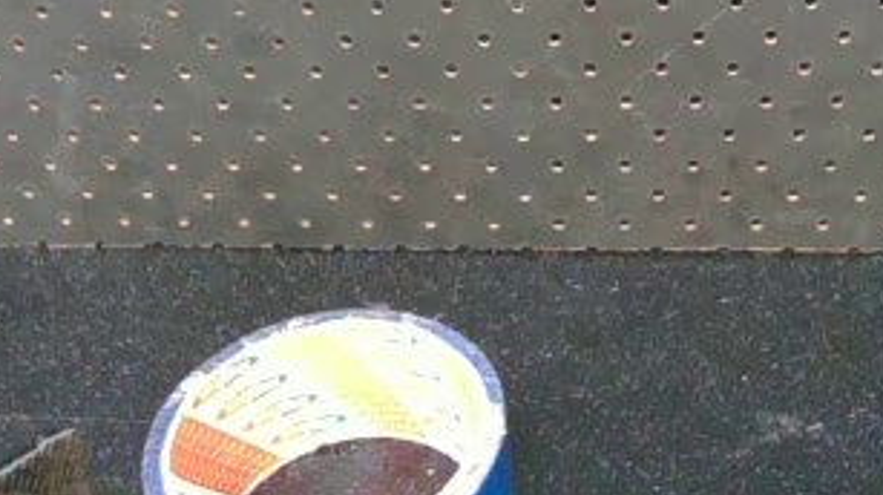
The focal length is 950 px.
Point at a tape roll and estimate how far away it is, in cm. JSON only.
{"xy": [323, 459], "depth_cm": 29.3}
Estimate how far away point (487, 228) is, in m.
0.38
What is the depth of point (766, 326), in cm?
33.3
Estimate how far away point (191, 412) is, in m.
0.24
